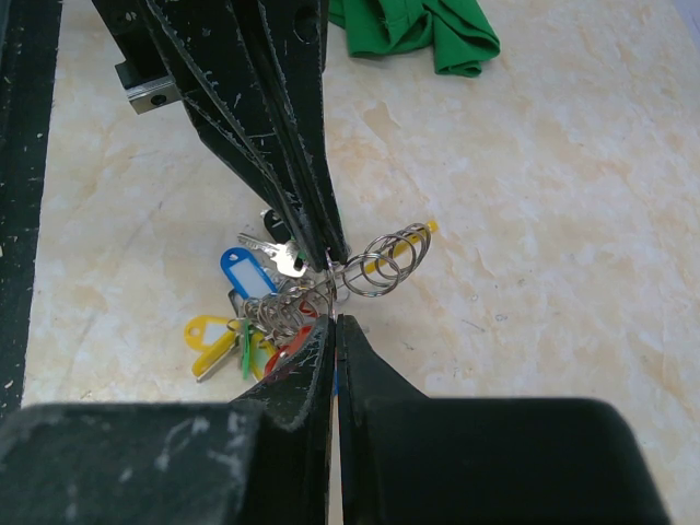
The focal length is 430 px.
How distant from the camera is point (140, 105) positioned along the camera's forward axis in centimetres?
16.2

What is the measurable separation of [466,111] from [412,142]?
0.07 meters

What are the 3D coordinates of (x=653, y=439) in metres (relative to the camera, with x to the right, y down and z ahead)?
(0.233, 0.133, 0.325)

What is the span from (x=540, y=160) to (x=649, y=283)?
5.78 inches

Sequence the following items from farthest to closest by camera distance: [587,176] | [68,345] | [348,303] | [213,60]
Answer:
1. [587,176]
2. [348,303]
3. [68,345]
4. [213,60]

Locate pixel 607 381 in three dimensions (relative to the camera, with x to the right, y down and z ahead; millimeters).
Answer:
(202, 90, 332)

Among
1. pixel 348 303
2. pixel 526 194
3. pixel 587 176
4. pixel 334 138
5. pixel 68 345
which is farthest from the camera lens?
pixel 587 176

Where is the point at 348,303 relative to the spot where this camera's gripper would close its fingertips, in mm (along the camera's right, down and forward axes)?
(3, 6, 150)

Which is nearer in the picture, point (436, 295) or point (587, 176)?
point (436, 295)

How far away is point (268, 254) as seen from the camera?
29.3 cm

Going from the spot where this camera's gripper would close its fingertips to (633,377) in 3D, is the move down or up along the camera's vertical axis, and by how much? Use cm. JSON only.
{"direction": "down", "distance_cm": 7.0}

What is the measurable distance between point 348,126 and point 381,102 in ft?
0.14

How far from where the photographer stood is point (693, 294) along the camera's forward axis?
39.0 cm

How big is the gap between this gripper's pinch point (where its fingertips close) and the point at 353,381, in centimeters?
6.2

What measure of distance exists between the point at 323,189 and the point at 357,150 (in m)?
0.21

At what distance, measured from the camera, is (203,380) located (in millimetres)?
257

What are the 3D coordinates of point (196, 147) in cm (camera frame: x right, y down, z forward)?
(-11.2, -8.6, 31.0)

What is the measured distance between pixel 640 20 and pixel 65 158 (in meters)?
0.65

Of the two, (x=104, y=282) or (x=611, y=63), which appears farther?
(x=611, y=63)

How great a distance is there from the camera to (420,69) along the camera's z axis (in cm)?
39.9

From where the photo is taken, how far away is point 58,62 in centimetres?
30.5

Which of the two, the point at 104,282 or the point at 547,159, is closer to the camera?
the point at 104,282

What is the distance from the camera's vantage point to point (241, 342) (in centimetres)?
26.6

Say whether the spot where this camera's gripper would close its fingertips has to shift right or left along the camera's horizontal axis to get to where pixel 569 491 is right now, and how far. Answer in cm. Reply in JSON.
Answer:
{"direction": "right", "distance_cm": 1.9}

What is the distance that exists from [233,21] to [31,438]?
0.11 meters

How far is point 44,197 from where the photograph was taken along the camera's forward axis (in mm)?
270

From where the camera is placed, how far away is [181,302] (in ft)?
0.89
